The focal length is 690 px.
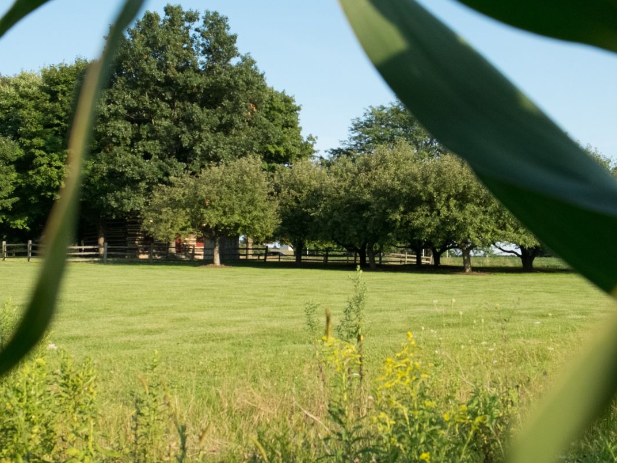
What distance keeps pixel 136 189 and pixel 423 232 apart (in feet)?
44.8

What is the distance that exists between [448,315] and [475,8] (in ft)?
32.0

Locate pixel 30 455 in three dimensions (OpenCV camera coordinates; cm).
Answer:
(-92, 75, 231)

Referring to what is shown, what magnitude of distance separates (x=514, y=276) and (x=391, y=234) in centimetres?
582

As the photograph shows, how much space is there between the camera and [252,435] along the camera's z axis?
2913mm

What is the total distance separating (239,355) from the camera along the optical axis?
6.40 metres

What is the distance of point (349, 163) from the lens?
28.3 meters

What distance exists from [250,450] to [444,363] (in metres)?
2.07

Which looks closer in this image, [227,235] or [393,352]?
[393,352]

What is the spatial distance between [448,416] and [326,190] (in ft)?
84.2

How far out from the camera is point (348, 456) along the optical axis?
2227 mm

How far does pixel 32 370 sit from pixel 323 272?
70.2 ft

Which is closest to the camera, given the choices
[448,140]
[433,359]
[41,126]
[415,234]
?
[448,140]

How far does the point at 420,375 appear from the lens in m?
2.81

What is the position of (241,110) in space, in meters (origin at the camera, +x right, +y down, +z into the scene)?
(-3.31, -5.97, 34.19)

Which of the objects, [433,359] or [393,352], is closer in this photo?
[433,359]

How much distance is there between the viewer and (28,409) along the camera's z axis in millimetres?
2410

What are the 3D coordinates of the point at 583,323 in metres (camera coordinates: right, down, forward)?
(3.41, 1.14, 8.45)

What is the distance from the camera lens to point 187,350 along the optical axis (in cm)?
674

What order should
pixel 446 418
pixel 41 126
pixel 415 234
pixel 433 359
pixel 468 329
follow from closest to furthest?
1. pixel 446 418
2. pixel 433 359
3. pixel 468 329
4. pixel 415 234
5. pixel 41 126

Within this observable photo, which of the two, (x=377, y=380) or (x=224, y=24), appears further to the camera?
(x=224, y=24)

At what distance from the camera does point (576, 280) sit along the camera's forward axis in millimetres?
20156

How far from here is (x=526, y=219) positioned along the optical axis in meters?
0.29
